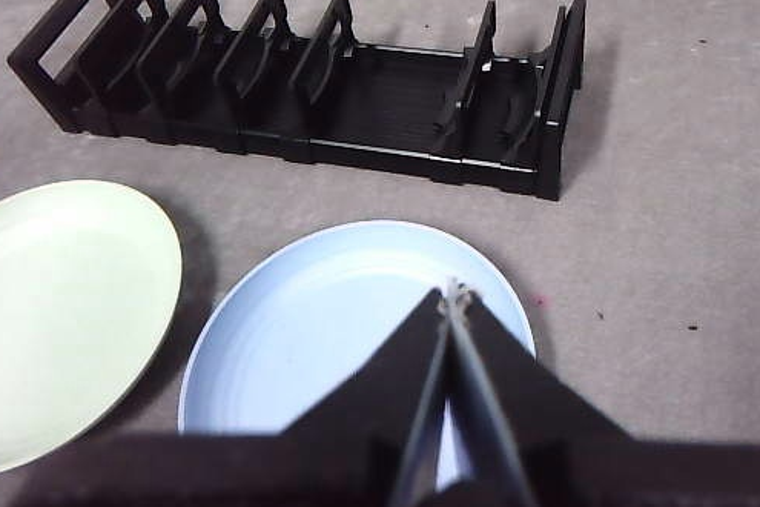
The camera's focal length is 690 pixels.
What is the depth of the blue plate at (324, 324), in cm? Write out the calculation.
Actual span ≈ 18.7 cm
Edges: (186, 366), (497, 270)
Span in the image = √((497 − 186)² + (366 − 270)²) = 325 px
Distance from the camera = focal length × actual span / span in the image = 690 × 18.7 / 325 = 39.7 cm
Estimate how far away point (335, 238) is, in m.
0.45
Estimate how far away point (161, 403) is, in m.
0.41
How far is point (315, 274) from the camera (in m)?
0.45
